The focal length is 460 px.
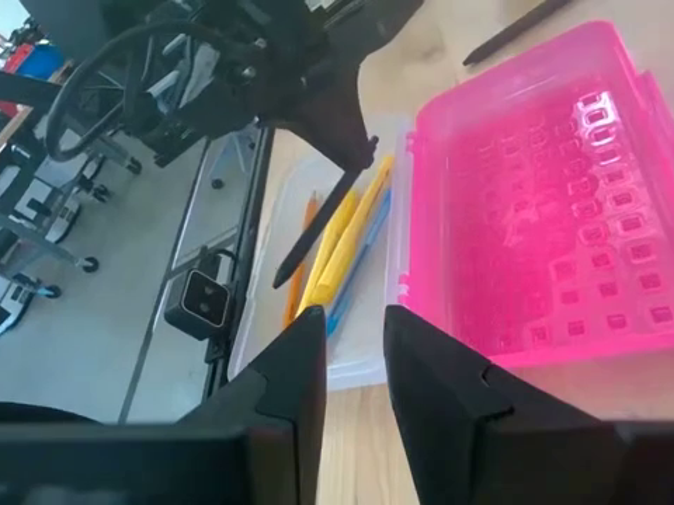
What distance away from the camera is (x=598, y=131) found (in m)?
0.28

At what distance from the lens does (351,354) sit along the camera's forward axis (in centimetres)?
29.7

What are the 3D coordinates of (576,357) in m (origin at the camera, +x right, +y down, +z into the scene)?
(0.110, 0.048, 0.211)

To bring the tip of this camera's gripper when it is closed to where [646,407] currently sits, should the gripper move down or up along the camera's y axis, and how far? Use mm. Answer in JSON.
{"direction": "down", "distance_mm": 45}

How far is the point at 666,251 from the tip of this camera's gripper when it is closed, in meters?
0.18

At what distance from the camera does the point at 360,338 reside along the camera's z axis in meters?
0.30

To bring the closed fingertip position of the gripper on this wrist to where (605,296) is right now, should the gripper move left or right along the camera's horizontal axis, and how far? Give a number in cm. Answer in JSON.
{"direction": "right", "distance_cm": 12.2}

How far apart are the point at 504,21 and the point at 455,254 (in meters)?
0.24

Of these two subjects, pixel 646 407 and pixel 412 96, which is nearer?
pixel 646 407

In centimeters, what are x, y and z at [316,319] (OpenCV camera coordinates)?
(-0.4, 1.4, 9.2)

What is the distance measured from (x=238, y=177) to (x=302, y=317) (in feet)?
8.87

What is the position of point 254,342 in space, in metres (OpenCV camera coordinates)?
(-0.067, 0.074, 0.366)

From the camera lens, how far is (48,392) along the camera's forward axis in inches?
108.72

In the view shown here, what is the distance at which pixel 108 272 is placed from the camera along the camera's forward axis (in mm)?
3310

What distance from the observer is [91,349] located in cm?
273.3

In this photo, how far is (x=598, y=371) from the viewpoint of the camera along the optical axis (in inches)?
8.05

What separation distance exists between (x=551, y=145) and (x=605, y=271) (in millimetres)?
103

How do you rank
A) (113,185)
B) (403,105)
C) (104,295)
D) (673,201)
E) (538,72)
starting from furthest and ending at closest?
(113,185) → (104,295) → (403,105) → (538,72) → (673,201)

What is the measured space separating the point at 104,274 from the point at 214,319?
3.39m

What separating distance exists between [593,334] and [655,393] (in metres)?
0.03

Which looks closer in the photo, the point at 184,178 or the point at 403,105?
the point at 403,105

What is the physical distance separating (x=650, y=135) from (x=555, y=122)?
2.39 inches

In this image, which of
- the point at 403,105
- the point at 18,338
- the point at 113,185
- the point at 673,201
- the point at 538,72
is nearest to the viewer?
the point at 673,201

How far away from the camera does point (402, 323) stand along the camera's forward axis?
94 mm

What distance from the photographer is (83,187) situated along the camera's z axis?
3.91 m

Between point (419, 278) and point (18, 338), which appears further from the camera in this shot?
point (18, 338)

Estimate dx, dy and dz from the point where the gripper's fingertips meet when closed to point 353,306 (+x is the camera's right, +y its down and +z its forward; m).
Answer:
(0.005, 0.020, 0.211)
